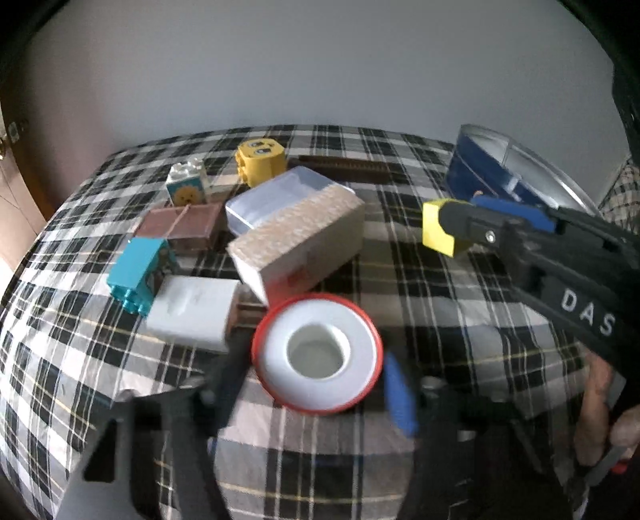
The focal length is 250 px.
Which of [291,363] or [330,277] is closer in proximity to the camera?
[291,363]

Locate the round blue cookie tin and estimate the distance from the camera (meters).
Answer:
[479, 175], 0.163 meters

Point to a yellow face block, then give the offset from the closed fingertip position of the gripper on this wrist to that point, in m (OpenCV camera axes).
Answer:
[259, 162], offset (-0.045, -0.130, 0.060)

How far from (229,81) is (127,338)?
0.38m

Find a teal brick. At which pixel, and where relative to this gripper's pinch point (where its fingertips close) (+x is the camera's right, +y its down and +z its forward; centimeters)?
[137, 271], offset (-10.0, -3.6, -1.6)

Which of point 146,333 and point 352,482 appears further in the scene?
point 146,333

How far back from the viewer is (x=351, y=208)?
0.13 metres

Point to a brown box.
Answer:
[181,226]

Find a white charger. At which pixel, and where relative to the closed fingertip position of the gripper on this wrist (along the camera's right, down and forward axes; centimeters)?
(193, 312), offset (-6.0, -1.5, -1.9)

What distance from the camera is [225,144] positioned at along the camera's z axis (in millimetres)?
293

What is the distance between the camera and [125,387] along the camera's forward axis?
0.328 feet

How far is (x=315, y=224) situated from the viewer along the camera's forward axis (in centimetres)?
12.2

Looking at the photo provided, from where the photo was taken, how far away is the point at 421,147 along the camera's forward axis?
307 millimetres

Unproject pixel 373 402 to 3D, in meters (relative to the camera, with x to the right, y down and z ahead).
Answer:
(0.030, 0.063, 0.105)

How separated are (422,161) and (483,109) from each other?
20.6cm

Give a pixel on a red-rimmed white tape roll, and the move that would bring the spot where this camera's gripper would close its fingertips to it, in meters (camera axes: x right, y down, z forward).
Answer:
(316, 356), offset (0.002, 0.003, -0.023)

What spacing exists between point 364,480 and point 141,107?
22.16 inches

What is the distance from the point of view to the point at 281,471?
3.28 inches

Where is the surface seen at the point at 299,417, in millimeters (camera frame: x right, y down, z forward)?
(-6, 67, 101)

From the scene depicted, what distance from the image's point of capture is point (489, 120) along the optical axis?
285 mm

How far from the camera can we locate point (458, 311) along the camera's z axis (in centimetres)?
13.7

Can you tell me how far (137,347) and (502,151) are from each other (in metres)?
0.49

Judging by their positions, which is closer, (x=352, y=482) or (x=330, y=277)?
(x=352, y=482)
